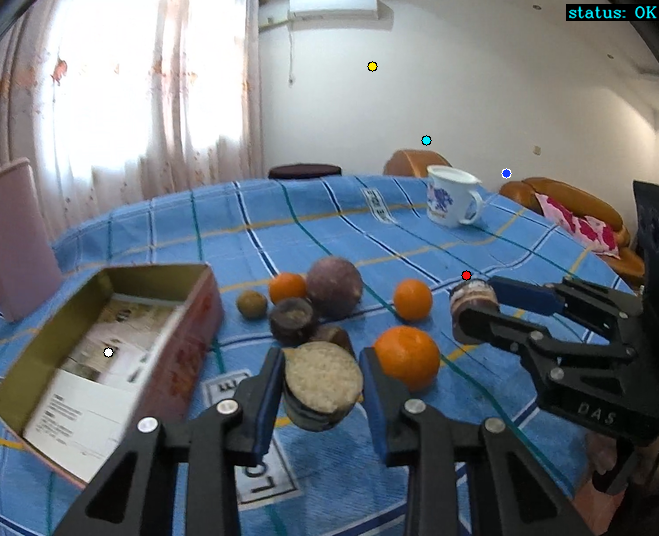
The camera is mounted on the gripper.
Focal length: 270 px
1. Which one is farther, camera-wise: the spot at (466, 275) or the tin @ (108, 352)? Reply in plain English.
I'd go with the spot at (466, 275).
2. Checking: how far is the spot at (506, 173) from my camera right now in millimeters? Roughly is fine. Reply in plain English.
Somewhere near 2299 mm.
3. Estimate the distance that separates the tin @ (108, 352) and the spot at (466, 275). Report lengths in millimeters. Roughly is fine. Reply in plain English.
About 383 mm apart.
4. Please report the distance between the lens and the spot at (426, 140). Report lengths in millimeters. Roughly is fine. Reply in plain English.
Estimated at 2251 mm.
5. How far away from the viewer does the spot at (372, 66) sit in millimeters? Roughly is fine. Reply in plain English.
Around 1962 mm.
